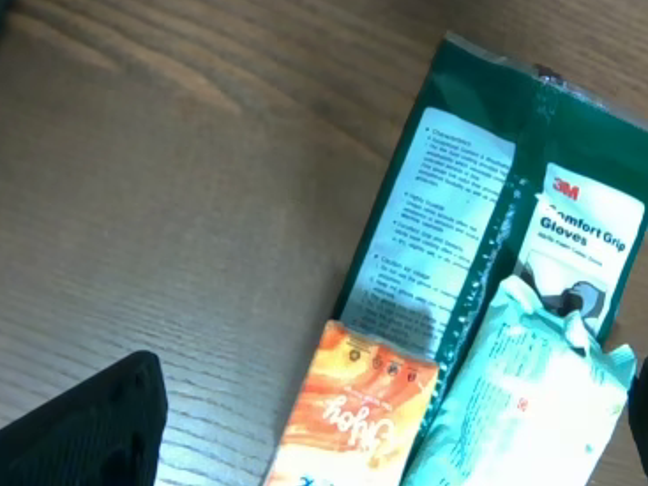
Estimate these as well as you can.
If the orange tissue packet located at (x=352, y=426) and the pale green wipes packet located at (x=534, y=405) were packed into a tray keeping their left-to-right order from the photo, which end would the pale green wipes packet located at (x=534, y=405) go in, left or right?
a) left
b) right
b
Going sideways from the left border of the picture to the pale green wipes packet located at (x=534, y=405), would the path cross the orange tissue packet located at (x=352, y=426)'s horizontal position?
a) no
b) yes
b
